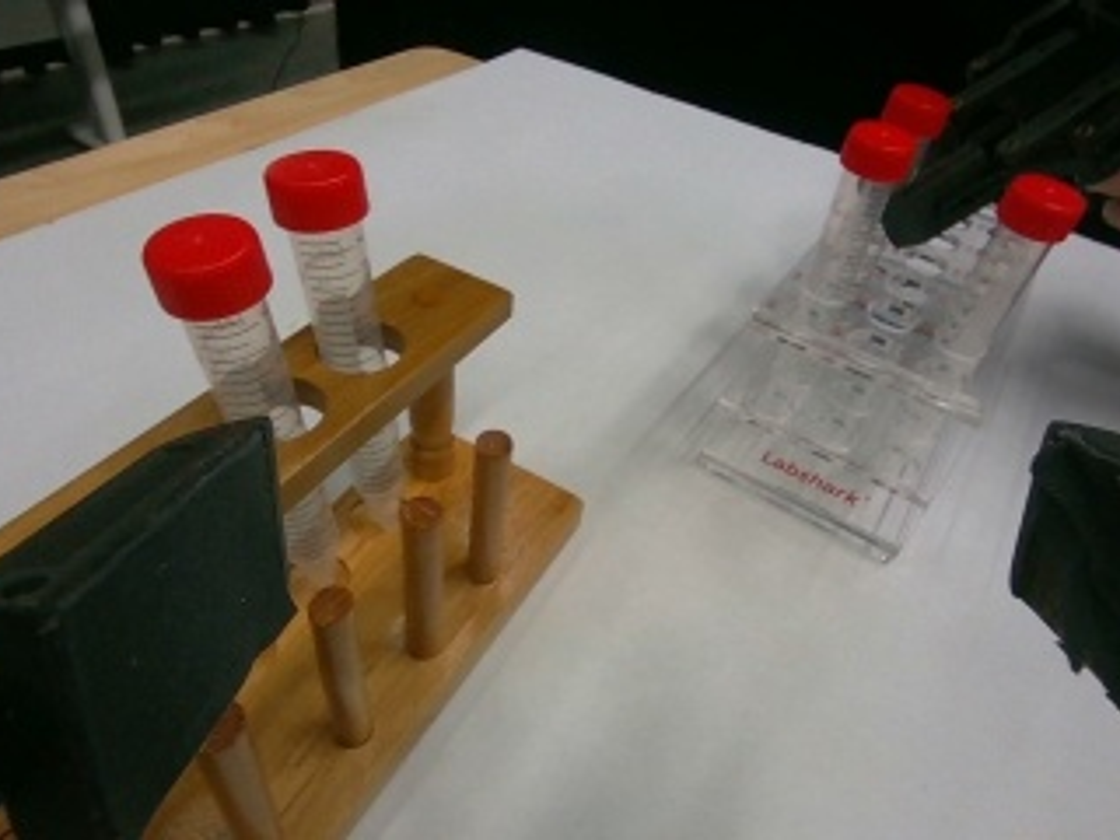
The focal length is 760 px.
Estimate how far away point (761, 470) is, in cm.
28.5
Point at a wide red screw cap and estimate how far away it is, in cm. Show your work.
Position in the image: (1044, 204)
Endpoints: (1006, 189), (1075, 223)
Size in pixels = √((1075 − 1006)² + (223 − 189)²) = 77 px
Physical size ≈ 2.1 cm
Distance = focal length × physical size / size in pixels = 760 × 2.1 / 77 = 20.7 cm
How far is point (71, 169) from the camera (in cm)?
44.8
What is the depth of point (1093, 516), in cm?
7.6
